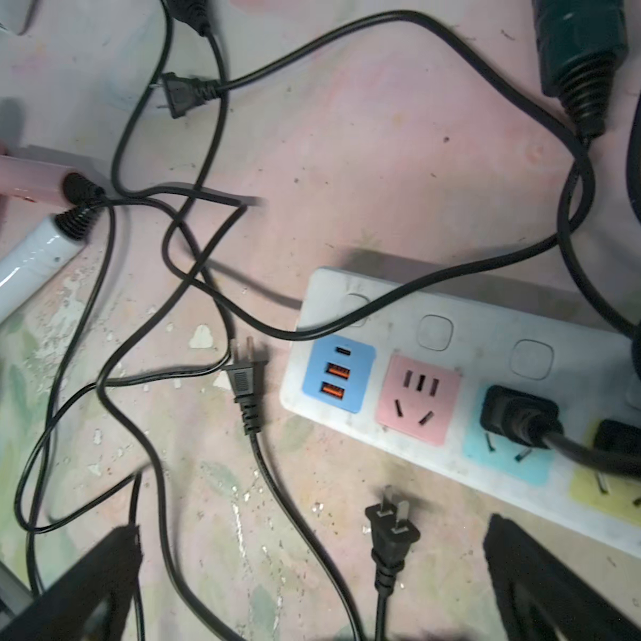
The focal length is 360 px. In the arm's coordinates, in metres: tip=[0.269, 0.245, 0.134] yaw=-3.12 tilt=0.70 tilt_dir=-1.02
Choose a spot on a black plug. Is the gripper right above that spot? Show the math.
Black plug: pixel (392, 530)
Where the gripper would land: (388, 454)
Gap right in the image ≈ 0.005 m
Gap up in the image ≈ -0.031 m
Image right, in the arm's axes = (cos(yaw), sin(yaw)) = (cos(-3.12), sin(-3.12)) = (-1.000, -0.022)
Image up, in the arm's axes = (-sin(yaw), cos(yaw)) = (0.022, -1.000)
Move = gap right * image right + gap up * image up = 0.005 * (-1.000, -0.022) + (-0.031) * (0.022, -1.000) = (-0.006, 0.031) m
New position = tip + move = (0.269, 0.245) + (-0.006, 0.031) = (0.263, 0.276) m
Length of the move = sqrt((-0.006)^2 + 0.031^2) = 0.032 m
Lined up (within 0.02 m)? 0.032 >= 0.02, so no
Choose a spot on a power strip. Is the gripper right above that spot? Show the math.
Power strip: pixel (392, 381)
Where the gripper would land: (388, 454)
Gap right in the image ≈ 0.009 m
Gap up in the image ≈ 0.039 m
Image right, in the arm's axes = (cos(yaw), sin(yaw)) = (cos(-3.12), sin(-3.12)) = (-1.000, -0.022)
Image up, in the arm's axes = (-sin(yaw), cos(yaw)) = (0.022, -1.000)
Move = gap right * image right + gap up * image up = 0.009 * (-1.000, -0.022) + 0.039 * (0.022, -1.000) = (-0.008, -0.039) m
New position = tip + move = (0.269, 0.245) + (-0.008, -0.039) = (0.261, 0.206) m
Length of the move = sqrt((-0.008)^2 + (-0.039)^2) = 0.040 m
Lined up (within 0.02 m)? 0.040 >= 0.02, so no
